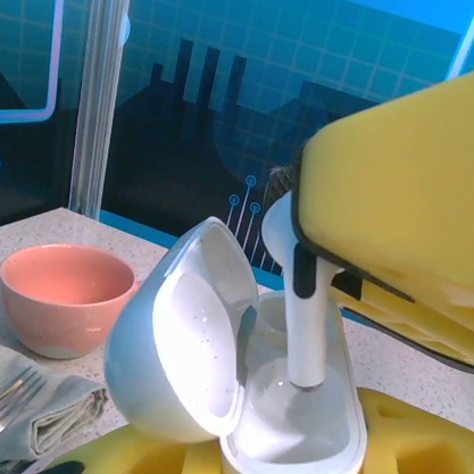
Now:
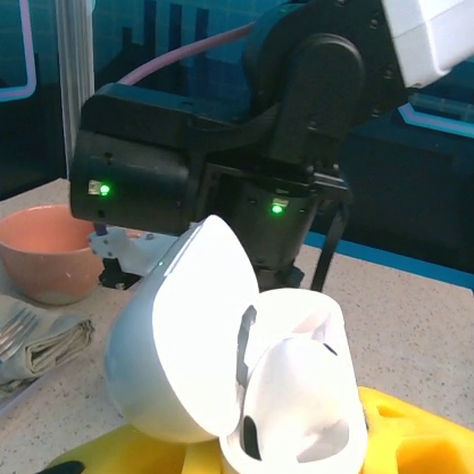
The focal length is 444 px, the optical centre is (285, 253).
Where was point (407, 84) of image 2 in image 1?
moved
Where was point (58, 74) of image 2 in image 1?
[78, 100]
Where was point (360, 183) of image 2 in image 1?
hidden
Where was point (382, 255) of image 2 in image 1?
hidden
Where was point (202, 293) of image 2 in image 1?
moved
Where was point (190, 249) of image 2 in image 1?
moved
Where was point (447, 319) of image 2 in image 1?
[469, 406]
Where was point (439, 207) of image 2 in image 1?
hidden
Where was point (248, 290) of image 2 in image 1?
moved
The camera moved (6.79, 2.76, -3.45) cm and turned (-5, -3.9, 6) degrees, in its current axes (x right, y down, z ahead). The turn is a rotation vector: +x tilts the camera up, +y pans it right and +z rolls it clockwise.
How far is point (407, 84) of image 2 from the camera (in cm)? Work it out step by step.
In image 1: it moved, so can't triangulate
Estimated depth ≈ 20.3 cm
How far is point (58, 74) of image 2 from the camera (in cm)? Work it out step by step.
In image 1: (78, 100)
Lens distortion: small
Without the rotation = (78, 100) rotated by (5, 3.9, -6) degrees = (91, 82)
Shift in x = 91 - 58 = 33 px
Pixels from centre = 91 - 285 = -194 px
Depth = (focal length · move right - pixels from centre · move ahead) / shift = (444 · 6.79 - (-194) · (-3.45)) / 33 = (3014.76 - 669.3) / 33 = 2345.46 / 33 = 71.1 cm
